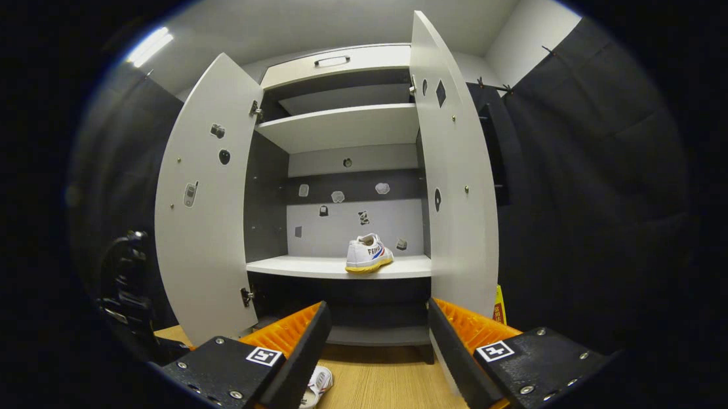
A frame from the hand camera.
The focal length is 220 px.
Q: is the point at (288, 96) further away than 200 centimetres from cam
A: No
Q: For this image, determine the depth of the point at (422, 304). Roughly is fine. Write numbers in words.
A: Sixty centimetres
Q: hey which is further back, the point at (342, 127) or the point at (473, 267)
A: The point at (342, 127)
Q: Find the distance between the point at (320, 193) and the camera. Roughly is fine. Write numbers in words.
A: Seventy-seven centimetres
Q: Estimate depth: the point at (437, 104). Roughly is fine. Write numbers in words.
A: Twenty-nine centimetres
